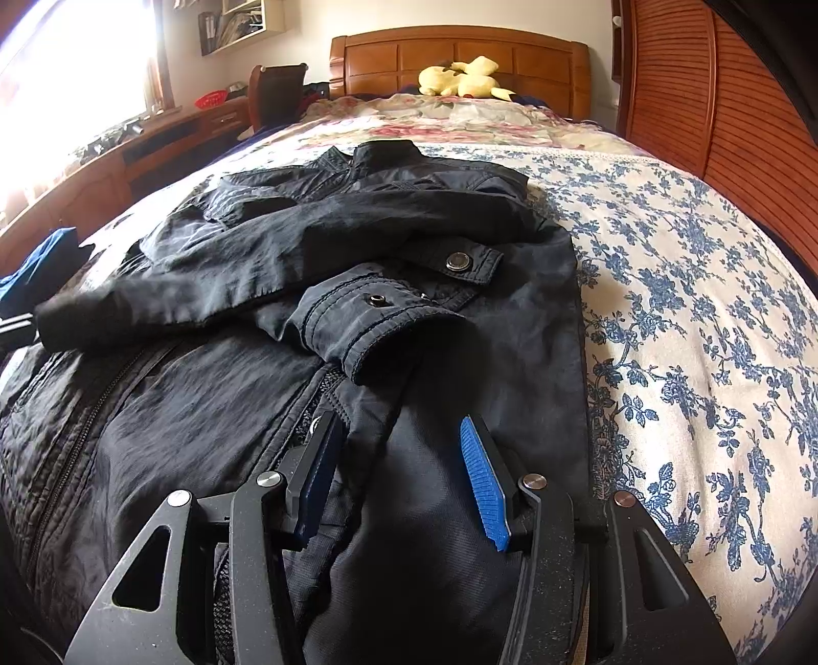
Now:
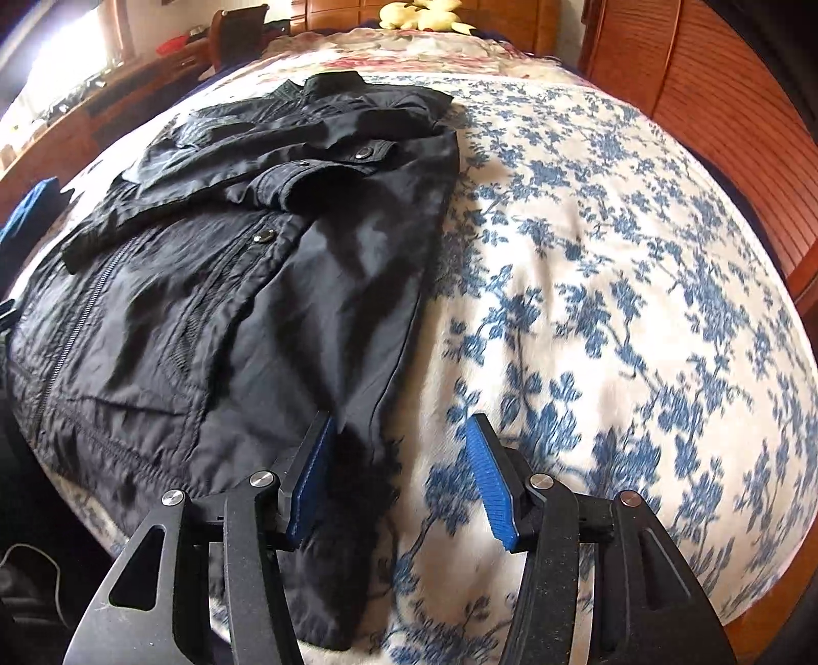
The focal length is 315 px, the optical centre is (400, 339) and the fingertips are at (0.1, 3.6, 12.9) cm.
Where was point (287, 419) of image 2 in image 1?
out of view
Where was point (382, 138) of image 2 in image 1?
[478, 241]
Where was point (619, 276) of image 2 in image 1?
[753, 440]
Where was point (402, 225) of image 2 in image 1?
[539, 402]
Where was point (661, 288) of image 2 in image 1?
[782, 438]
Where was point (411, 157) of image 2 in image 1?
[522, 277]
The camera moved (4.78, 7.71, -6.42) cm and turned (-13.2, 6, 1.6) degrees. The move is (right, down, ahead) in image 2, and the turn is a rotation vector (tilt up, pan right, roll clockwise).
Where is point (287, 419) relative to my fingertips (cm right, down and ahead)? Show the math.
Match in image 1: out of view, so can't triangulate
Estimated depth ≈ 12.3 cm
Right of the camera ≈ -4.7 cm
Down from the camera ≈ 3.3 cm
Offset = (right, down, depth) − fingertips = (-4.7, 3.3, 12.3) − (0.1, 3.6, 12.9) = (-4.8, -0.3, -0.6) cm
If I closed now, would that point be between the fingertips? maybe
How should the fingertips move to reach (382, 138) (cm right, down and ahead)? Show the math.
Match in image 1: (478, 241)
Lens distortion: too large to triangulate
Estimated depth ≈ 25.6 cm
Right of the camera ≈ -1.7 cm
Down from the camera ≈ -19.2 cm
Offset = (right, down, depth) − fingertips = (-1.7, -19.2, 25.6) − (0.1, 3.6, 12.9) = (-1.8, -22.8, 12.7) cm
If I closed now, would that point be between the fingertips? no
